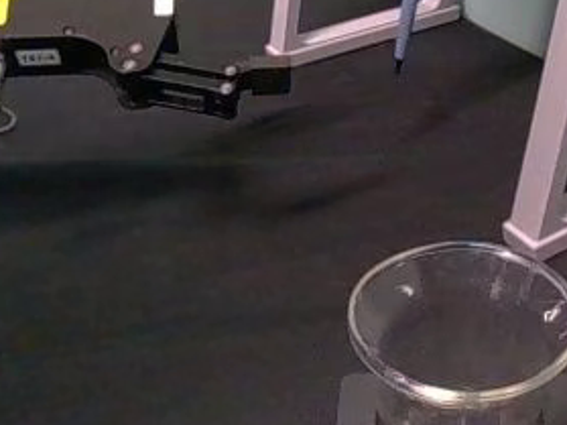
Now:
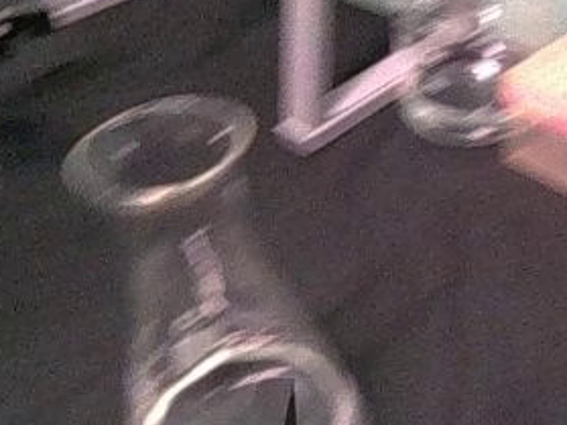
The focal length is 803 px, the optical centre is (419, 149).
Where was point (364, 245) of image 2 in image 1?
out of view
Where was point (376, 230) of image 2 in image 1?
out of view
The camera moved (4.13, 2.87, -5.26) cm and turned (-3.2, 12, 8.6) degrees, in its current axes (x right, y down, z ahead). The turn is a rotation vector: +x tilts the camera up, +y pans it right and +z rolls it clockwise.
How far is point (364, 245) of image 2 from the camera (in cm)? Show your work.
In image 1: out of view, so can't triangulate
Estimated depth ~ 39.0 cm
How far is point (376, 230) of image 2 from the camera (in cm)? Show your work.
In image 1: out of view, so can't triangulate
Estimated depth ~ 39.8 cm
